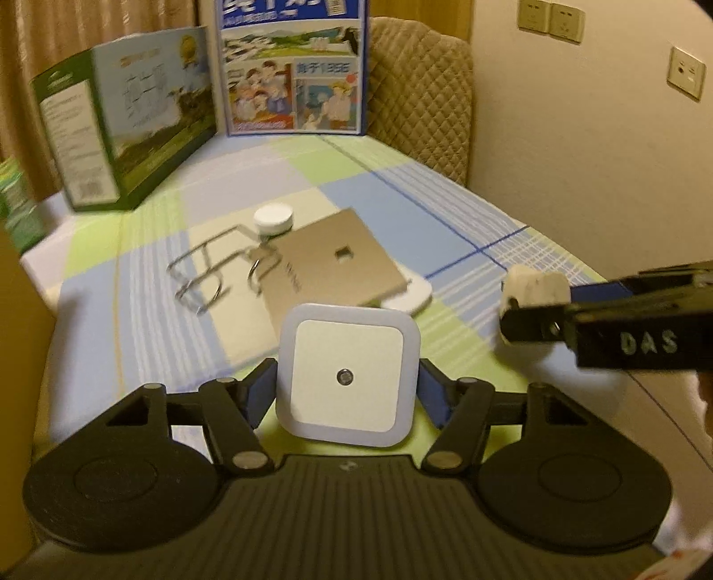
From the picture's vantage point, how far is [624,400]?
0.529ft

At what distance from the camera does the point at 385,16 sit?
1.617 ft

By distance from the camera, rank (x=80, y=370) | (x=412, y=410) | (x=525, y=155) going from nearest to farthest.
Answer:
1. (x=412, y=410)
2. (x=80, y=370)
3. (x=525, y=155)

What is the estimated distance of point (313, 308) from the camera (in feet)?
0.481

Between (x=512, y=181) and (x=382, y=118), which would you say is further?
(x=512, y=181)

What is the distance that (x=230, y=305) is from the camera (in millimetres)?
226

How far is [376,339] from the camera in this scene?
140 mm

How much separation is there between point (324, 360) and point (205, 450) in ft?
0.271

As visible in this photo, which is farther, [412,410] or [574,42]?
[574,42]

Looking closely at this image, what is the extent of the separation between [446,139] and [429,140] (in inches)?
2.24

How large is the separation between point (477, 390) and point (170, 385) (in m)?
0.174

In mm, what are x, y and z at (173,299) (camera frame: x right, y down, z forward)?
(-133, 12, 228)

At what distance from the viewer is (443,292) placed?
0.240 metres

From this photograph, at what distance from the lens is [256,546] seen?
0.038m

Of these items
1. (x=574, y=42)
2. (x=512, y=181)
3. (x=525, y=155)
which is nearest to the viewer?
(x=574, y=42)

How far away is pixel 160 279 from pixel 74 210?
0.793 ft

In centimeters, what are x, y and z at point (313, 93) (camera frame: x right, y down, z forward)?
(-5.3, -28.1, 43.5)

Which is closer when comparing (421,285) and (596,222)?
(421,285)

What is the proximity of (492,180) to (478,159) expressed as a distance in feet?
0.238

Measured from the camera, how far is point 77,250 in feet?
0.894

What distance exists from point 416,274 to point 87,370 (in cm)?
24.9

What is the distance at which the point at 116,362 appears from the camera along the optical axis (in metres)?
0.184

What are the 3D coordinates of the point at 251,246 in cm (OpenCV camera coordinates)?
(-8.3, -3.2, 27.6)
